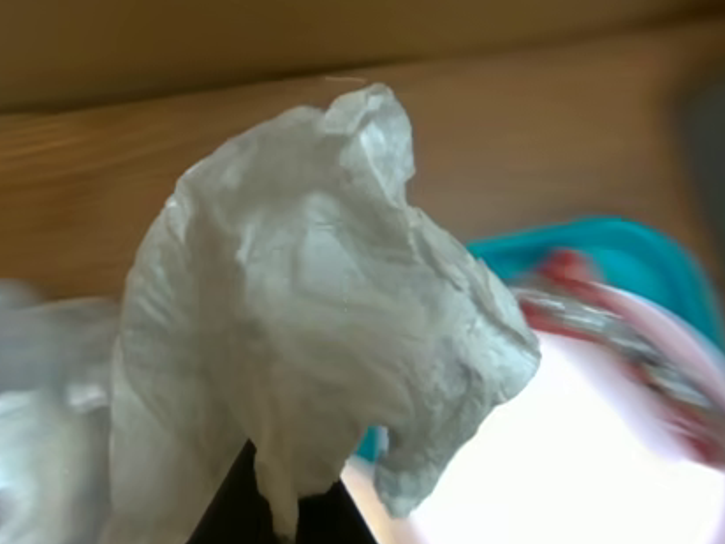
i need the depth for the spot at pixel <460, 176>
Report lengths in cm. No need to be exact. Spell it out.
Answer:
Thirty-six centimetres.
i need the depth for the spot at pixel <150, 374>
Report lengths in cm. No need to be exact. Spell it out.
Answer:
Ten centimetres.
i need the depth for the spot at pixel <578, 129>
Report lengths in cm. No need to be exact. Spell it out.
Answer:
Thirty-seven centimetres.
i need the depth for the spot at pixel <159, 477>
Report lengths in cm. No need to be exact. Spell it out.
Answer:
Ten centimetres.
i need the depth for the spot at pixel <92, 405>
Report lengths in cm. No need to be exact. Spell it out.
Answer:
Thirty-one centimetres.
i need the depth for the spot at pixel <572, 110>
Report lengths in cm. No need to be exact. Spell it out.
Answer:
Thirty-seven centimetres.
